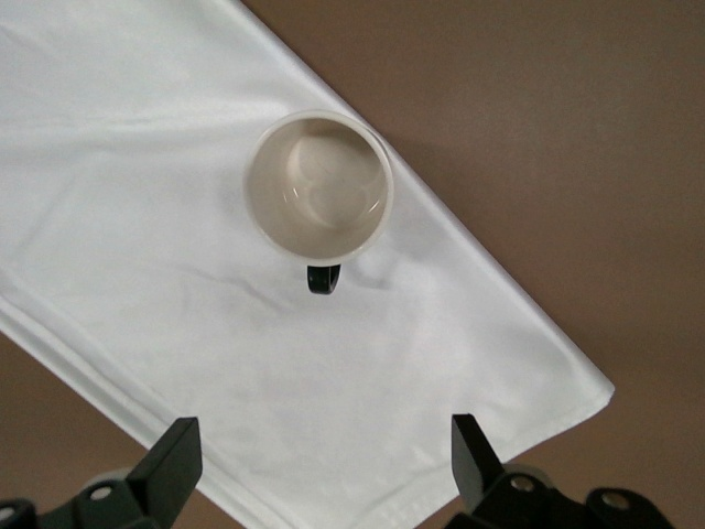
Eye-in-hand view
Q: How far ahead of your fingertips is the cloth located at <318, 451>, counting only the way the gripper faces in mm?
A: approximately 200 millimetres
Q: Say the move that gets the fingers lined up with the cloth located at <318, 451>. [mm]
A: 20 millimetres to the left, 128 millimetres down
